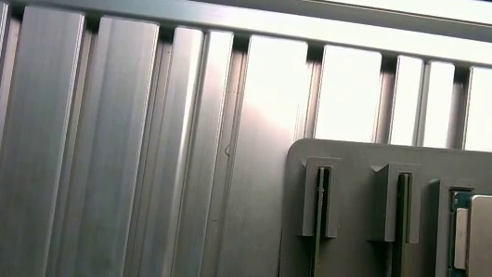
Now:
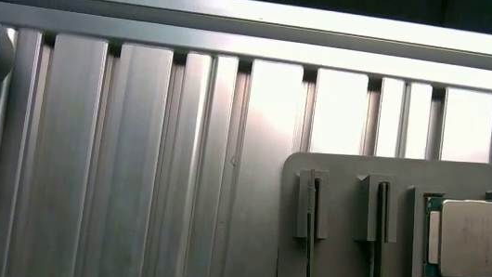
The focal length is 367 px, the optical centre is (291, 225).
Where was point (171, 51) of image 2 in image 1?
[156, 25]
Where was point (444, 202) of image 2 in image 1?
[473, 197]
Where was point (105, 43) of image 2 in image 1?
[81, 15]
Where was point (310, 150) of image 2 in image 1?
[316, 138]
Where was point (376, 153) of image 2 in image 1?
[391, 142]
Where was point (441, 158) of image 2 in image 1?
[465, 148]
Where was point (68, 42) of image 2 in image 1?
[38, 14]
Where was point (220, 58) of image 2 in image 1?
[212, 33]
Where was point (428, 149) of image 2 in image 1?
[449, 138]
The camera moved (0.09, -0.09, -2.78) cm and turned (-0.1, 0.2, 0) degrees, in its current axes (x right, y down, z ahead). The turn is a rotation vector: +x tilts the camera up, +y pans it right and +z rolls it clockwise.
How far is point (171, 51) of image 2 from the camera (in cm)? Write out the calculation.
Match in image 1: (156, 25)
Lens distortion: small
Without the rotation = (156, 25) rotated by (0.1, -0.2, 0) degrees = (154, 24)
Shift in y = 24 - 51 = -27 px
Pixels from centre = 24 - 225 = -201 px
Depth = (focal length * move down - pixels from centre * move ahead) / shift = (367 * (-0.09) - (-201) * (-2.78)) / (-27) = (-33.03 - 558.78) / (-27) = -591.81 / (-27) = 21.9 cm
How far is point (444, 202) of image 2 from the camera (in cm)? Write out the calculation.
Match in image 1: (473, 197)
Lens distortion: small
Without the rotation = (473, 197) rotated by (0.1, -0.2, 0) degrees = (471, 196)
Shift in x = 471 - 444 = 27 px
Pixels from centre = 471 - 291 = 180 px
Depth = (focal length * move right - pixels from centre * move ahead) / shift = (367 * 0.09 - 180 * (-2.78)) / 27 = (33.03 - (-500.4)) / 27 = 533.43 / 27 = 19.8 cm
